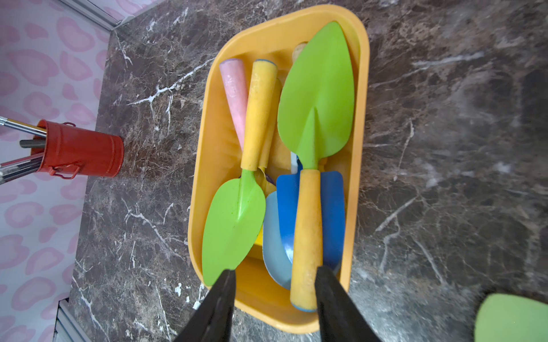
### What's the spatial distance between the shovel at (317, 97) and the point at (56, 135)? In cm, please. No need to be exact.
46 cm

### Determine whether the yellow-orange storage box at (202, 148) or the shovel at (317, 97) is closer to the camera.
The shovel

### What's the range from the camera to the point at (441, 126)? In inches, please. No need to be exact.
6 in

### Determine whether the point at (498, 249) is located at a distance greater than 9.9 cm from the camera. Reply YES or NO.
YES

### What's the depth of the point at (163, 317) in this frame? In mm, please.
315 mm

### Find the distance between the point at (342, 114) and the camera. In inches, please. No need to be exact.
6 in

